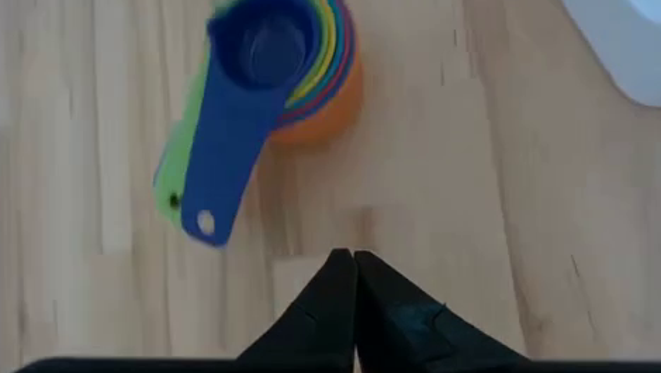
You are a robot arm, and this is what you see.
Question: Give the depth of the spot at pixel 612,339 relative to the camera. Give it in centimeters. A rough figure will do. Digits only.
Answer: 23

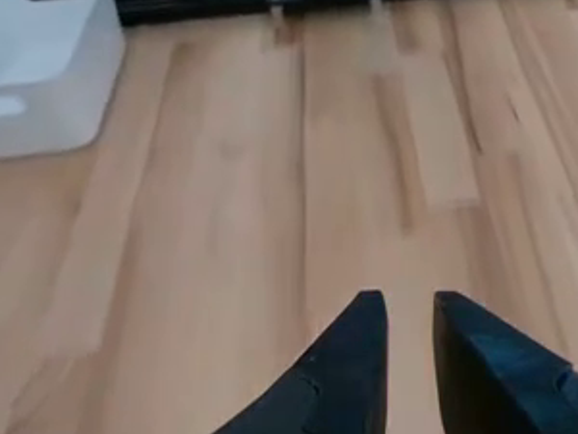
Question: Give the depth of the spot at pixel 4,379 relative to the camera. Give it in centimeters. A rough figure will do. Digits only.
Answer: 43

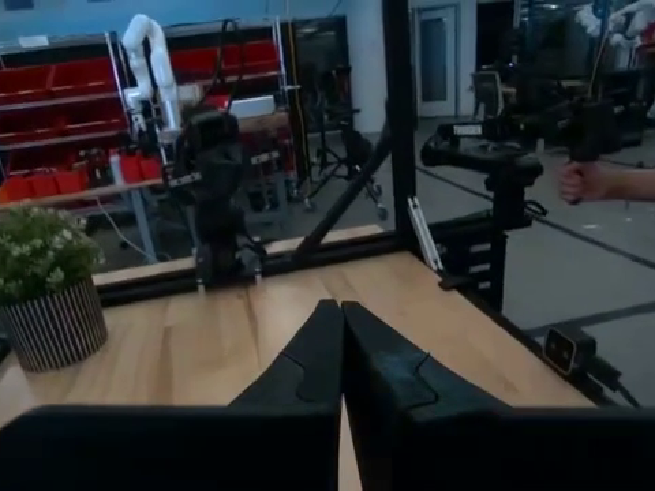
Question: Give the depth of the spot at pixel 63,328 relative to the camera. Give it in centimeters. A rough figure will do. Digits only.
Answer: 60

